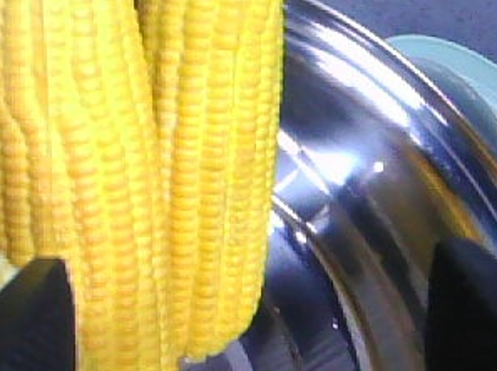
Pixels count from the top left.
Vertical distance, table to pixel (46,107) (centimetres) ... 14.7
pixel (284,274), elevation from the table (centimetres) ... 5.2
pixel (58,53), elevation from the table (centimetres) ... 15.7
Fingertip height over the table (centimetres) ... 22.1
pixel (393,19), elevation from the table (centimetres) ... 0.0
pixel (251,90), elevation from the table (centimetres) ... 14.6
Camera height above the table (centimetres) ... 32.0
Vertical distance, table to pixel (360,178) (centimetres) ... 9.9
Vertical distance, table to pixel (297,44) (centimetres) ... 12.8
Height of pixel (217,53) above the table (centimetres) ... 15.2
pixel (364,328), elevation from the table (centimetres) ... 6.7
